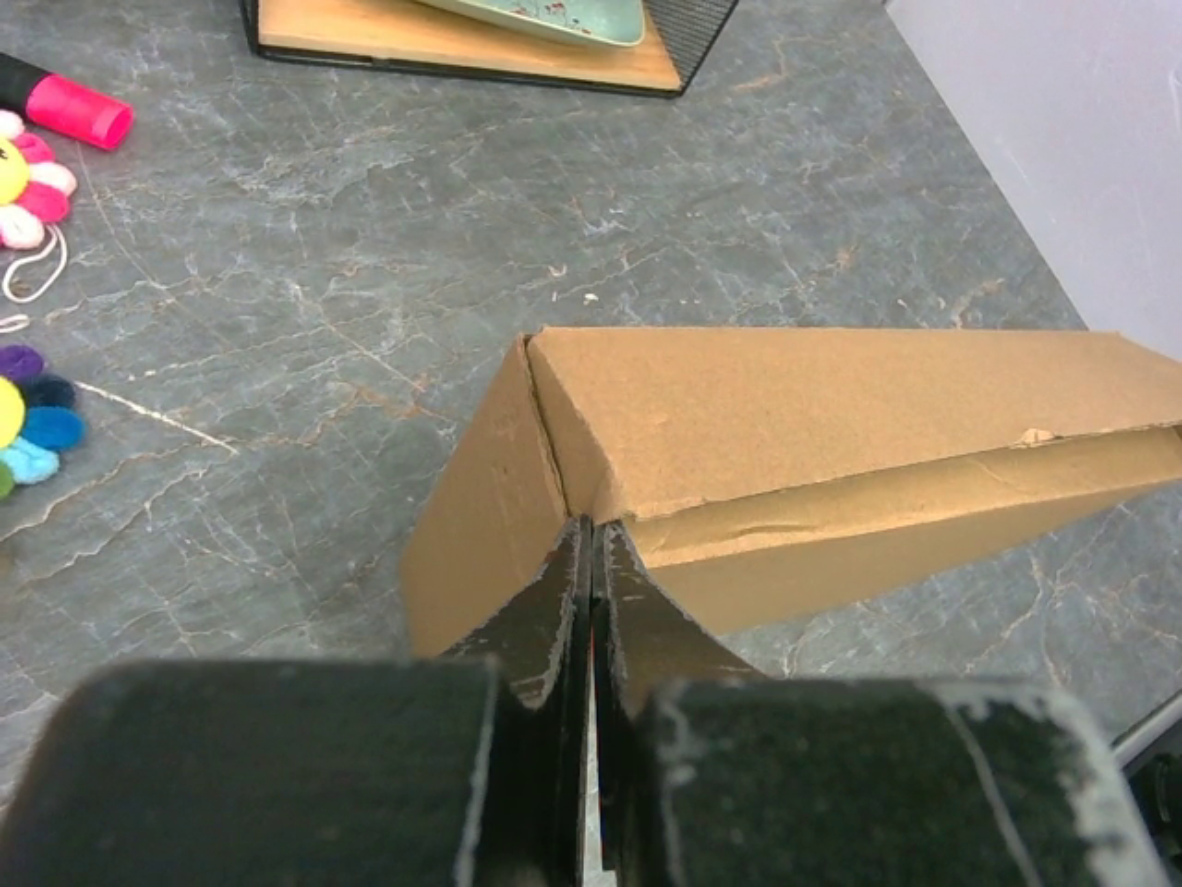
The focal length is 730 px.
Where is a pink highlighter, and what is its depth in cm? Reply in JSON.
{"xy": [39, 93], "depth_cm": 32.2}
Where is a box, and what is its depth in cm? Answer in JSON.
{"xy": [789, 472], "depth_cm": 15.7}
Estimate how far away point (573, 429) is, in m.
0.154
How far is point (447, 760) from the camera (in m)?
0.031
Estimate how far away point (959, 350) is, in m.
0.230
